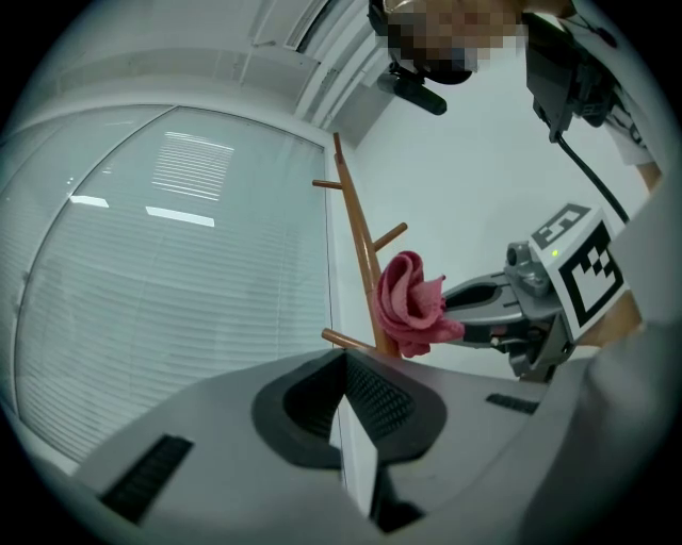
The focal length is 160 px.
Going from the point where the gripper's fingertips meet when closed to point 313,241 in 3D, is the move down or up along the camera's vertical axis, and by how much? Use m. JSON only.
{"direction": "up", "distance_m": 0.164}

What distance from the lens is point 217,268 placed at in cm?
37.1

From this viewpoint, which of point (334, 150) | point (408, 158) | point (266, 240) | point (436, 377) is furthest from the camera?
point (334, 150)

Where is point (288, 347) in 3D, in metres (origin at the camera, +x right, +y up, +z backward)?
(-0.143, -0.201, -0.389)

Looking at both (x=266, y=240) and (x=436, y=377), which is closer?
(x=436, y=377)

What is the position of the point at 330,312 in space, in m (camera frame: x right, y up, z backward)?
(-0.035, -0.124, -0.475)

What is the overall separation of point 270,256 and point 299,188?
0.361 metres

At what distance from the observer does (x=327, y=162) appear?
845mm

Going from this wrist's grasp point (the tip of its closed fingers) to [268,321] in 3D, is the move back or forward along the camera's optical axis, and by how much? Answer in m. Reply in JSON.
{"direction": "forward", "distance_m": 0.283}

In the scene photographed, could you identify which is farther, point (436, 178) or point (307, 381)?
point (436, 178)

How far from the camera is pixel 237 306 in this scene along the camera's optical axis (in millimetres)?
367

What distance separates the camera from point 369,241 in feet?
0.886

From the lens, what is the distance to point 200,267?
34.3 centimetres

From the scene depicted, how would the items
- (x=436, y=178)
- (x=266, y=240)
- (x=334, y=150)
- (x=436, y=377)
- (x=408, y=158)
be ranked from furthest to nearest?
1. (x=334, y=150)
2. (x=408, y=158)
3. (x=436, y=178)
4. (x=266, y=240)
5. (x=436, y=377)

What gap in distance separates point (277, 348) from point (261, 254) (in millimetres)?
273

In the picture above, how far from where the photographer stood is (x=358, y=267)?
605mm

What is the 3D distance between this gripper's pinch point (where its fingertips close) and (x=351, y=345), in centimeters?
10.9

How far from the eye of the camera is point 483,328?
9.3 centimetres

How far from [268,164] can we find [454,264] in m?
0.849

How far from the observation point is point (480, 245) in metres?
0.414

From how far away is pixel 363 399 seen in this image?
78 mm

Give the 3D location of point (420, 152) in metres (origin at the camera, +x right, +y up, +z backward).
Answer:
(0.390, 0.597, -0.651)

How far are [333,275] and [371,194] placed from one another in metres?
0.629

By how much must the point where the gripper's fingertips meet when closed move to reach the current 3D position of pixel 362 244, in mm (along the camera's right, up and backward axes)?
(27, 99, -158)

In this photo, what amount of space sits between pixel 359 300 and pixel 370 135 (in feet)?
4.247

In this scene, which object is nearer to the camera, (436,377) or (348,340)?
(436,377)

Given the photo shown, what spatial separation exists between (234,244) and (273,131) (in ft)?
2.636
